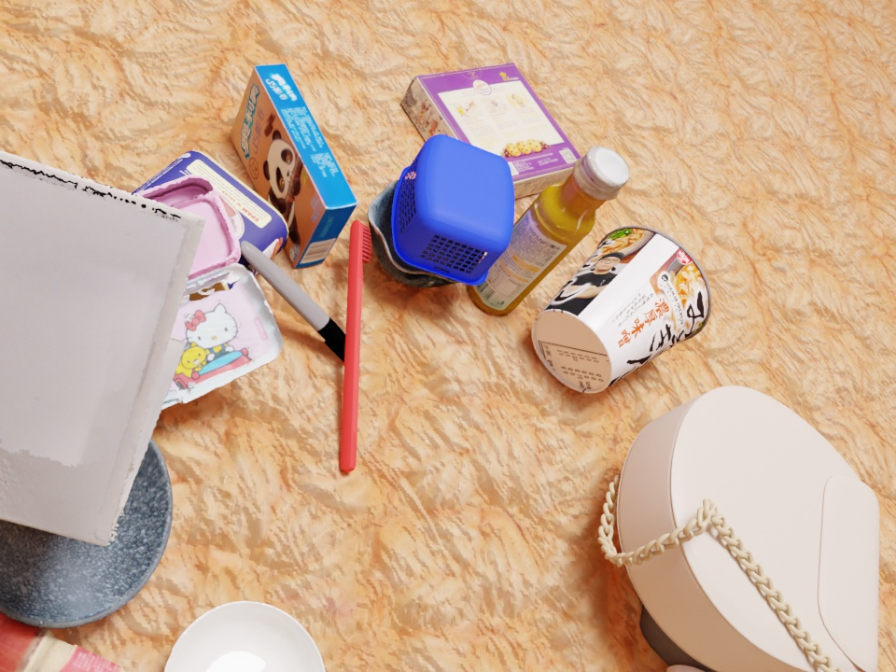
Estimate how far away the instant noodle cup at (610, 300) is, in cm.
77.1
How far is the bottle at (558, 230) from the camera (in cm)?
72.9
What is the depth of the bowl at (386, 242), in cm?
76.1
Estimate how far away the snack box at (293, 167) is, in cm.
72.7
